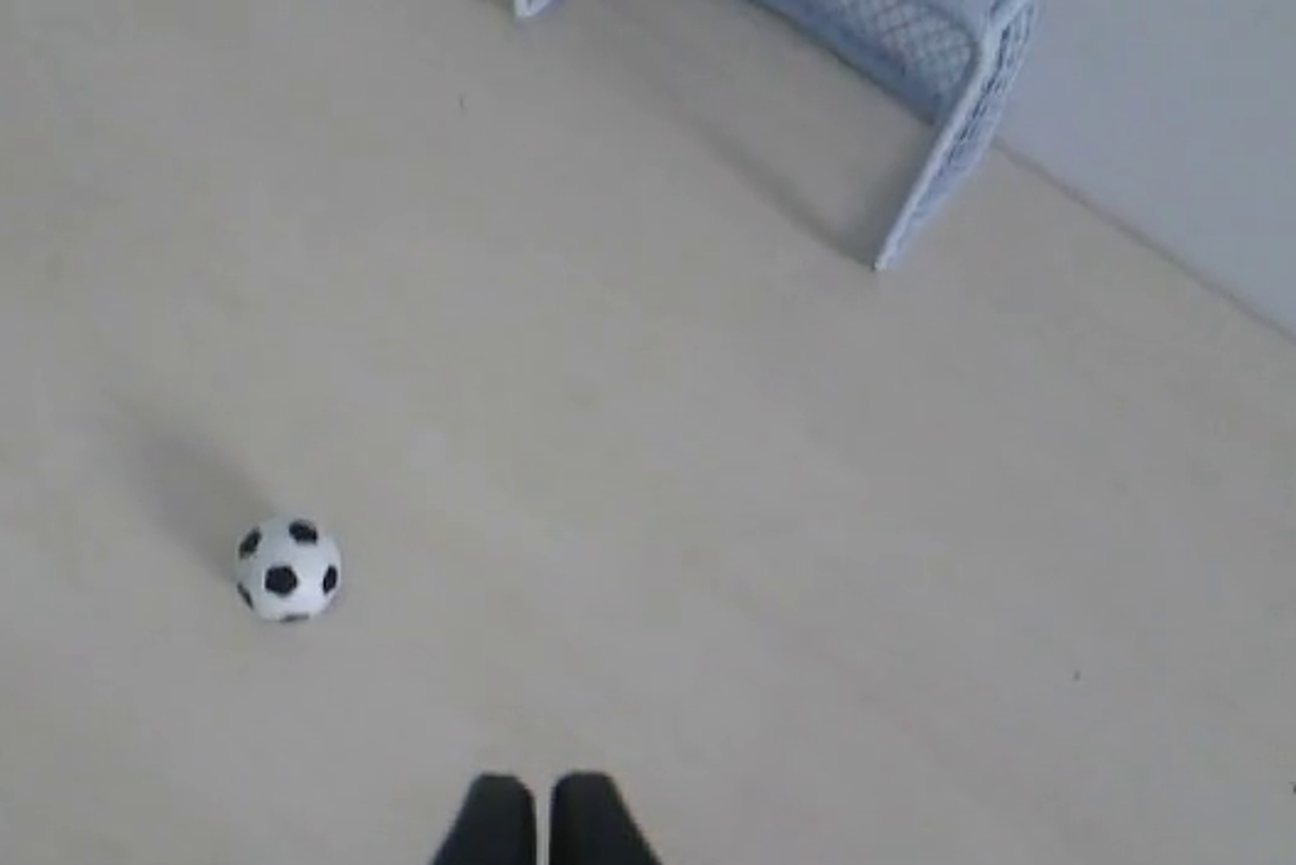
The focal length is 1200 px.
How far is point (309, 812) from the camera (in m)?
0.402
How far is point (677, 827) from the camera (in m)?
0.408
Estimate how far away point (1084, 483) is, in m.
0.473
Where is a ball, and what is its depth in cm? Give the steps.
Location: (287, 562)
Edge pixels: (236, 569), (339, 569)
Span in the image = 339 - 236 = 103 px
Actual span ~ 3.4 cm
Distance = focal length * actual span / span in the image = 1200 * 3.4 / 103 = 39.6 cm
